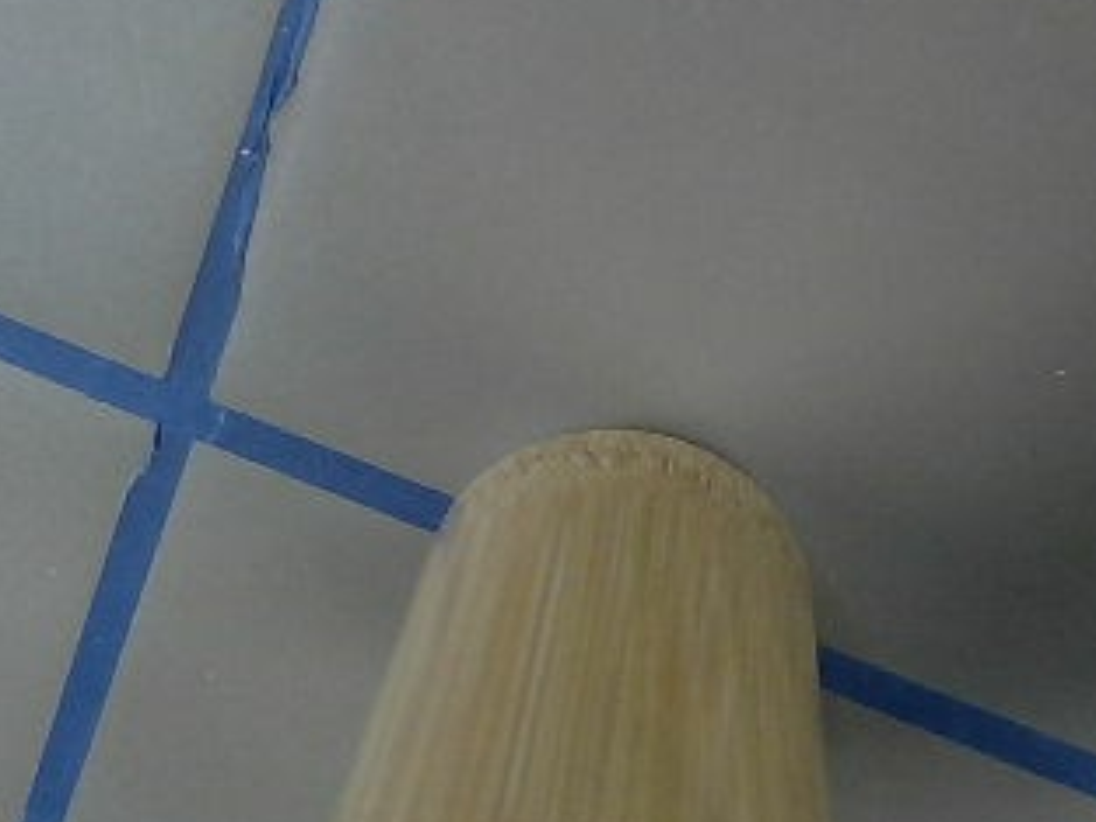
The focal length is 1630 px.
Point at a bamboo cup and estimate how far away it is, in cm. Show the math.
Location: (597, 704)
Edge pixels: (345, 797), (820, 762)
Apparent size = sqrt((820 - 345)**2 + (797 - 762)**2) = 476 px
Actual size ~ 7.3 cm
Distance from the camera = focal length * actual size / apparent size = 1630 * 7.3 / 476 = 25.0 cm
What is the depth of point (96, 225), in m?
0.32
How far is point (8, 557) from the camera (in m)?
0.36
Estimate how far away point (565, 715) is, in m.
0.24
